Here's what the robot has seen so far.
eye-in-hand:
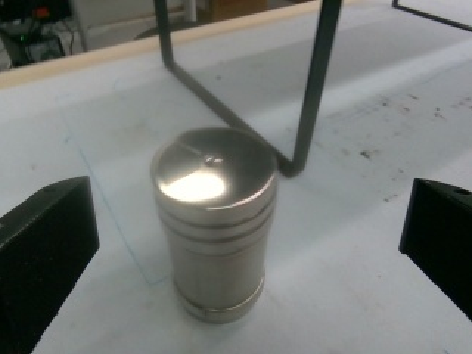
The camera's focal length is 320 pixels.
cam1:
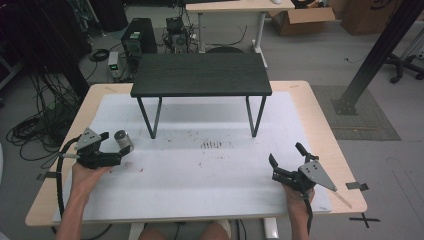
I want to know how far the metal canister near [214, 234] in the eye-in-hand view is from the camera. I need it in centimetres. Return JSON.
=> {"result_cm": 9.6}
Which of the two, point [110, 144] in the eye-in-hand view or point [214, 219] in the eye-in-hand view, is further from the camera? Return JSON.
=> {"result": "point [110, 144] in the eye-in-hand view"}
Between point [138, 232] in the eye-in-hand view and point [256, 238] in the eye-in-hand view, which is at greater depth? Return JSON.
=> {"result": "point [138, 232] in the eye-in-hand view"}
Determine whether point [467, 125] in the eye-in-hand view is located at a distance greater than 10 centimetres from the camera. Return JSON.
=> {"result": true}
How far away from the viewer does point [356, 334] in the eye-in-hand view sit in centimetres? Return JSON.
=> {"result_cm": 14.4}
